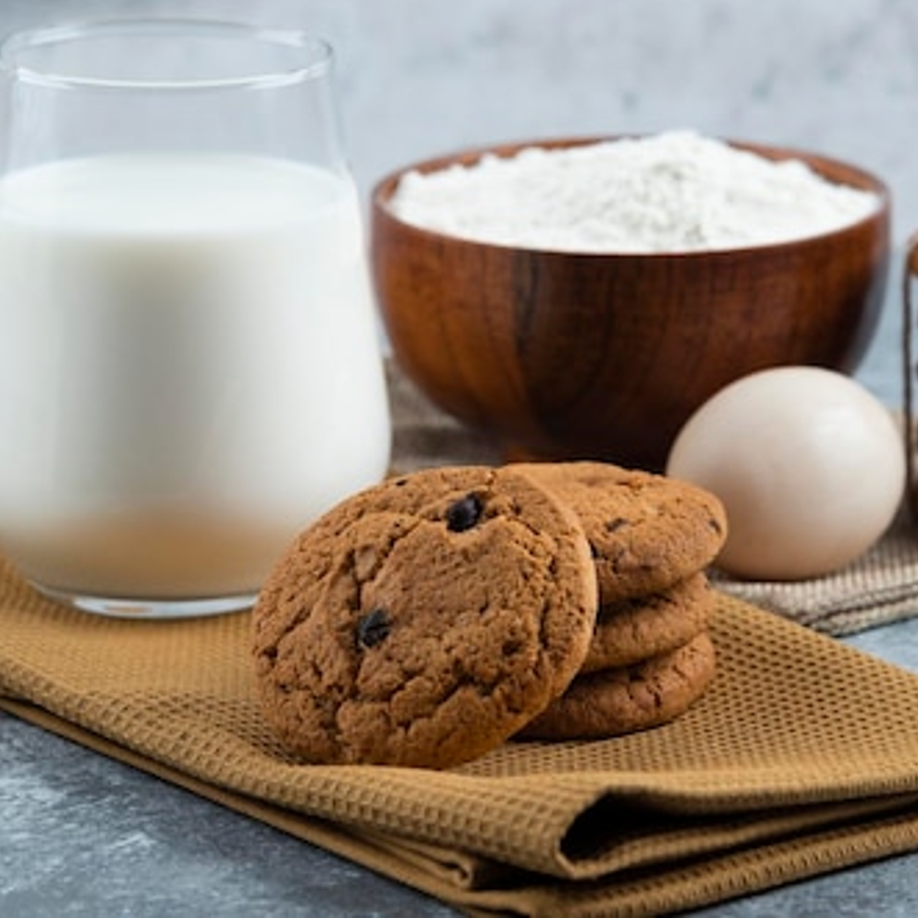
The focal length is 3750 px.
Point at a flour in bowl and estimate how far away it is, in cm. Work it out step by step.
Location: (630, 198)
Edges: (392, 198), (875, 198)
Size in the image = 875 - 392 = 483 px
Real size ≈ 11.5 cm
Distance = focal length * real size / size in the image = 3750 * 11.5 / 483 = 89.3 cm
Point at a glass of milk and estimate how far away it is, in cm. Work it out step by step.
Location: (162, 314)
Edges: (151, 614), (178, 20)
Size in the image = sqrt((178 - 151)^2 + (614 - 20)^2) = 595 px
Real size ≈ 12.4 cm
Distance = focal length * real size / size in the image = 3750 * 12.4 / 595 = 78.2 cm
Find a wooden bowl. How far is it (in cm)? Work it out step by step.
Location: (617, 323)
Edges: (389, 334), (883, 300)
Size in the image = sqrt((883 - 389)^2 + (334 - 300)^2) = 495 px
Real size ≈ 11.6 cm
Distance = focal length * real size / size in the image = 3750 * 11.6 / 495 = 87.9 cm
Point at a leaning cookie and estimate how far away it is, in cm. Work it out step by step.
Location: (422, 622)
Edges: (259, 703), (586, 544)
Size in the image = sqrt((586 - 259)^2 + (703 - 544)^2) = 364 px
Real size ≈ 6.9 cm
Distance = focal length * real size / size in the image = 3750 * 6.9 / 364 = 71.1 cm
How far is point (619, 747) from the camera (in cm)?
73.1
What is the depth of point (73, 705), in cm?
73.8
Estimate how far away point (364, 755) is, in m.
0.709
